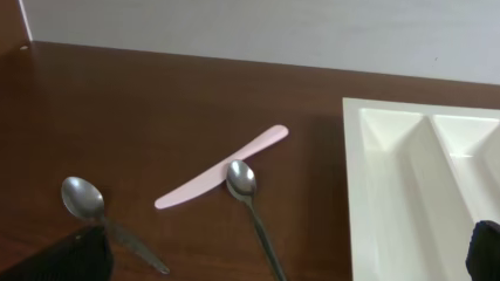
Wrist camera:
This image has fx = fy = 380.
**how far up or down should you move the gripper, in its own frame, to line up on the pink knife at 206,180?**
down: 15.1 centimeters

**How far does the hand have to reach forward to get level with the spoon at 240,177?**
about 21.6 centimeters

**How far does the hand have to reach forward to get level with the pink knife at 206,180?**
about 22.9 centimeters

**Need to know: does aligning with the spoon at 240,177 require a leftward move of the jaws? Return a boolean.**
true

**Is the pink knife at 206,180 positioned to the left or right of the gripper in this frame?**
left

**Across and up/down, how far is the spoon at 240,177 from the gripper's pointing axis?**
left: 4.8 centimeters, then down: 13.7 centimeters

